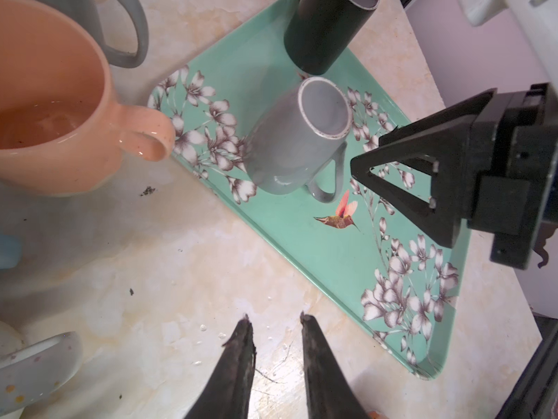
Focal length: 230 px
At a constant speed, which of the tall dark tumbler at [325, 22] or the grey glazed ceramic mug at [295, 138] would the camera reach sooner if heading straight for it? the grey glazed ceramic mug
Which horizontal direction in the camera image points from the peach ceramic mug at [32, 119] toward the tall dark tumbler at [325, 22]: right or left? right
If I put my fingers on the right side of the tall dark tumbler at [325, 22], from the camera's view, are they between the tall dark tumbler at [325, 22] and the peach ceramic mug at [32, 119]? no
On which side should I place a label so it stays clear of the green flowered tray at [374, 264], right or left? left
